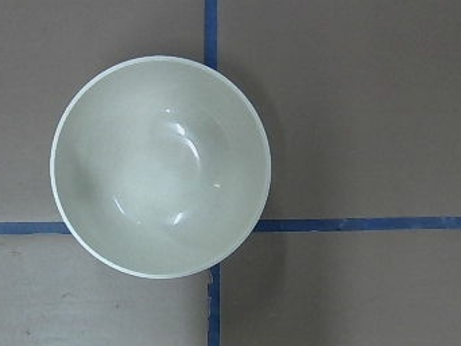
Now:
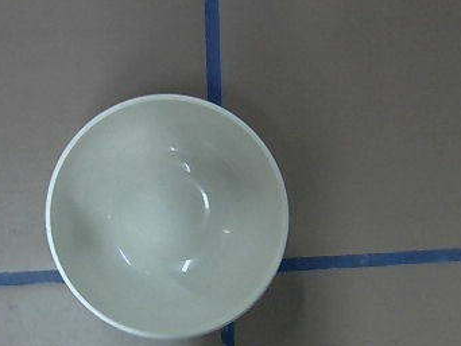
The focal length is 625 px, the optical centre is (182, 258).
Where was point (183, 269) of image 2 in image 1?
[175, 222]
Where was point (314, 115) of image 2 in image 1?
[301, 86]
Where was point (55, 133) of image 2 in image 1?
[62, 94]
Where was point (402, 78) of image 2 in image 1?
[382, 56]
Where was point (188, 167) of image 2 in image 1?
[182, 128]
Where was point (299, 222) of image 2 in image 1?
[284, 186]
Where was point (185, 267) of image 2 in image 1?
[176, 219]
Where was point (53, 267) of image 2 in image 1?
[55, 217]
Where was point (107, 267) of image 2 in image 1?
[104, 218]
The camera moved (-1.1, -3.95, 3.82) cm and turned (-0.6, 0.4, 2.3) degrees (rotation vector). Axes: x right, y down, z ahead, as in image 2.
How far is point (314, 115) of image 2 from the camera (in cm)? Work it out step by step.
Same point in image 1: (301, 86)
Lens distortion: small
With the camera's turn undone = (301, 86) rotated by (0.6, -0.4, -2.3) degrees = (290, 75)
Disparity in y = 75 - 115 = -40 px
Pixels from centre = 75 - 258 = -183 px
Depth = (focal length · move down - pixels from centre · move ahead) / disparity = (625 · (-3.95) - (-183) · 3.82) / (-40) = (-2468.75 - (-699.06)) / (-40) = -1769.69 / (-40) = 44.2 cm
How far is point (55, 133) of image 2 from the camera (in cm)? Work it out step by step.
Same point in image 1: (62, 94)
Lens distortion: small
With the camera's turn undone = (62, 94) rotated by (0.6, -0.4, -2.3) degrees = (50, 92)
Disparity in y = 92 - 133 = -41 px
Pixels from centre = 92 - 258 = -166 px
Depth = (focal length · move down - pixels from centre · move ahead) / disparity = (625 · (-3.95) - (-166) · 3.82) / (-41) = (-2468.75 - (-634.12)) / (-41) = -1834.63 / (-41) = 44.7 cm
